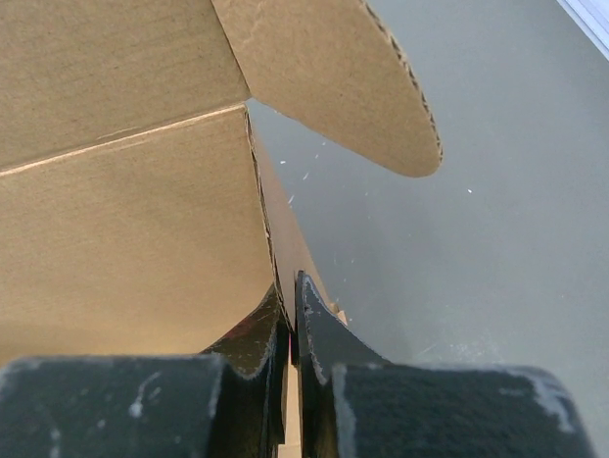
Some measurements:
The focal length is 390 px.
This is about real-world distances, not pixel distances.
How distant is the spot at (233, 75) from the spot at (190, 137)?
approximately 26 millimetres
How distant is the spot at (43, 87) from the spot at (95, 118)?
approximately 13 millimetres
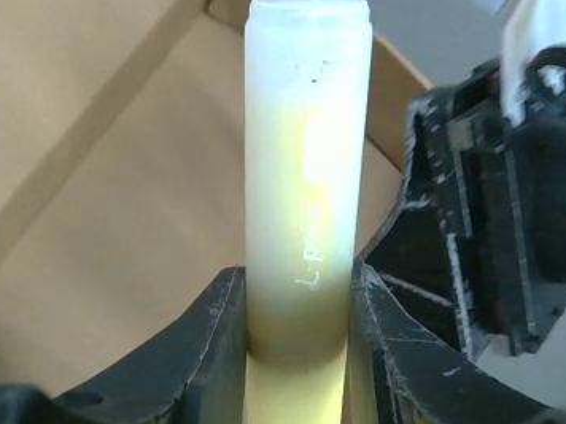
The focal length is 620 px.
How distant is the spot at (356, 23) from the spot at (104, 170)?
approximately 250 millimetres
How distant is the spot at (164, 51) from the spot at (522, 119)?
approximately 213 millimetres
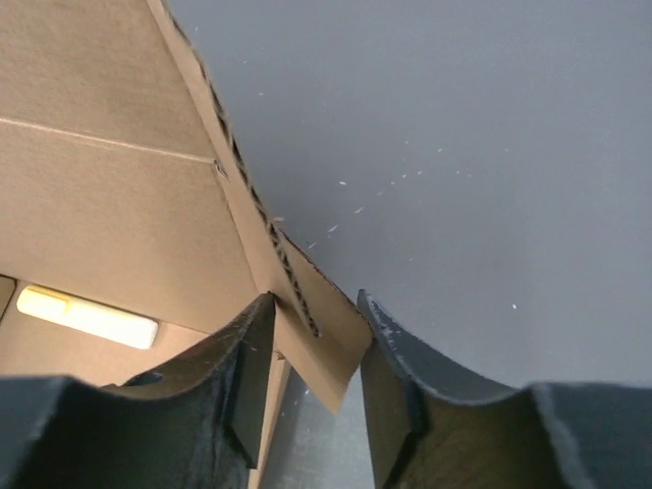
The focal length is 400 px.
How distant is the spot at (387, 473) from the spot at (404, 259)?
approximately 252 millimetres
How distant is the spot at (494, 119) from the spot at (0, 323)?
approximately 465 millimetres
